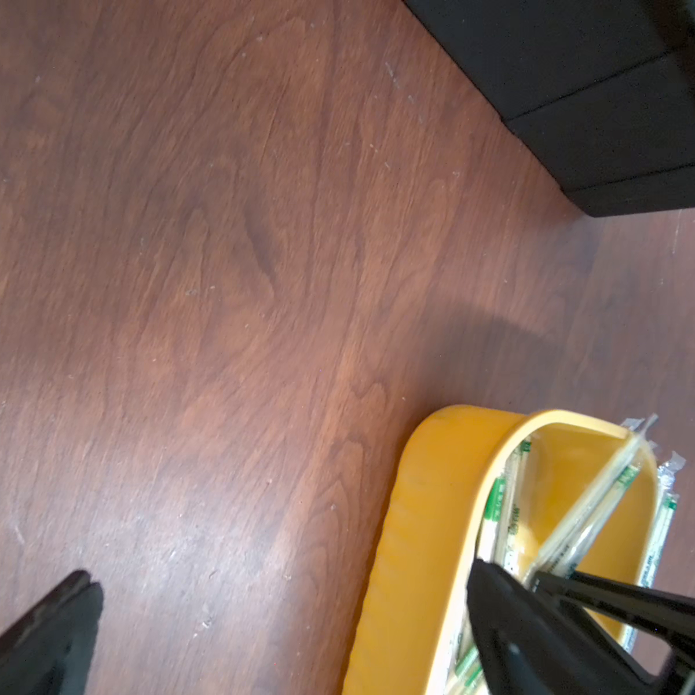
Is the gap between the fingertips and the shallow yellow plastic tray at 461,445 smaller than 7 in? Return a boolean.
Answer: true
What is the projected distance from the fingertips to the black toolbox at 673,105 along the approach direction (inches)? Digits only.
Answer: 5.5
Lateral offset direction of the black toolbox at 673,105 relative to the TCP: left or right?
Answer: right
